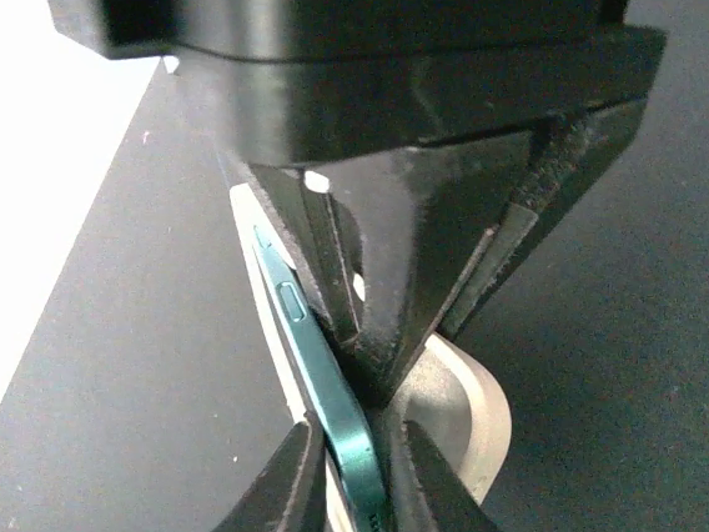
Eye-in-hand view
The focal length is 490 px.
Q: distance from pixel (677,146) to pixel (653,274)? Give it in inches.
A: Roughly 1.6 in
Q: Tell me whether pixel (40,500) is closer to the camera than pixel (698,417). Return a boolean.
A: False
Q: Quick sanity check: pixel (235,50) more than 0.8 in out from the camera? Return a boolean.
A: True
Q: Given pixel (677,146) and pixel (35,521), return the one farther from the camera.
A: Pixel (35,521)
